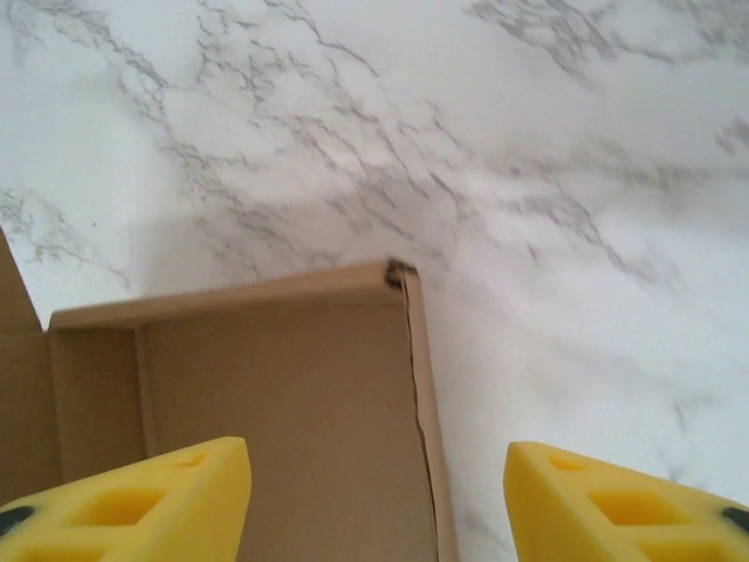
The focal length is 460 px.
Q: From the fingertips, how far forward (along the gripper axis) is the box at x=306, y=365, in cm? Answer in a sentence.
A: The approach-axis offset between the TCP and the box at x=306, y=365 is 11.7 centimetres.
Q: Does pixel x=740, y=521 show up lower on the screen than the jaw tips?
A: Yes.
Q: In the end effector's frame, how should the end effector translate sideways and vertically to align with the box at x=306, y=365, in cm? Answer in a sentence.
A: Aligning the claw with the box at x=306, y=365 in the gripper's own frame takes 3.5 centimetres to the left and 5.8 centimetres down.
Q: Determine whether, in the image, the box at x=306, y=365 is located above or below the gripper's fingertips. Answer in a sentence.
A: The box at x=306, y=365 appears above the gripper's fingertips in the image.
